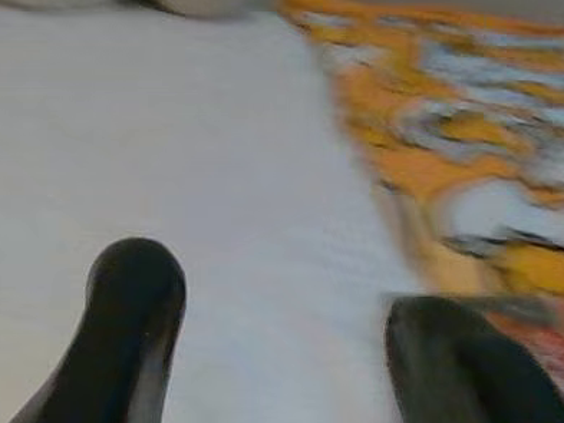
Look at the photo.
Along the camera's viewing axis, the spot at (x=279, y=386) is 298 mm out.
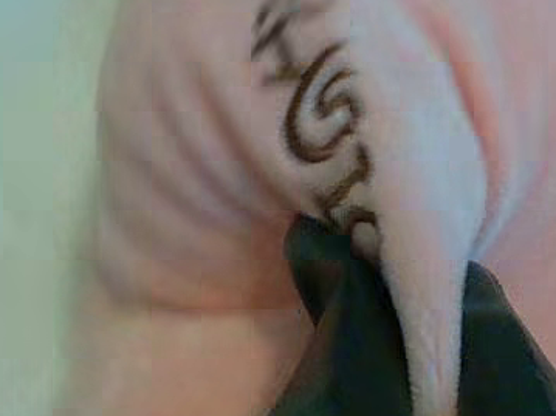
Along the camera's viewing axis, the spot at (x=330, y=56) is 97 mm out.
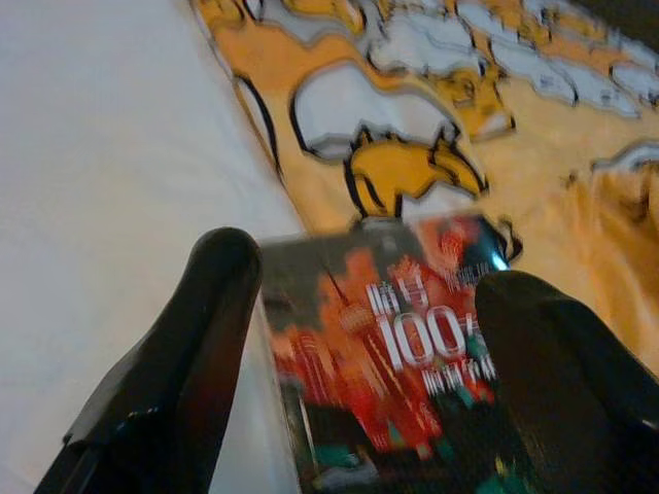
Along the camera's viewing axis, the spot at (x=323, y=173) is 288 mm out.
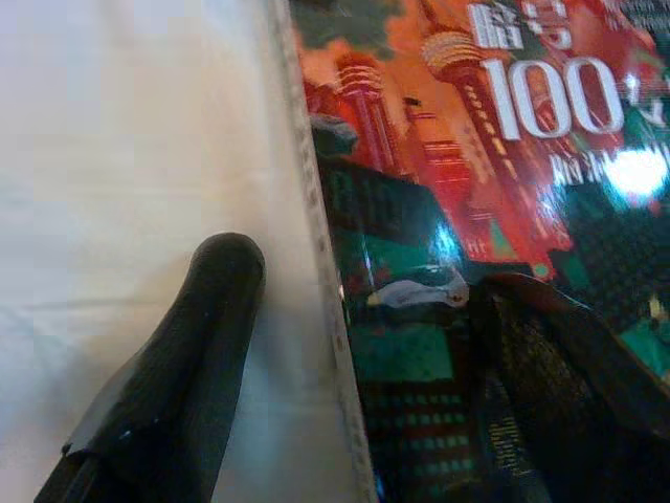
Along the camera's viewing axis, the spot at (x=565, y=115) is 119 mm out.
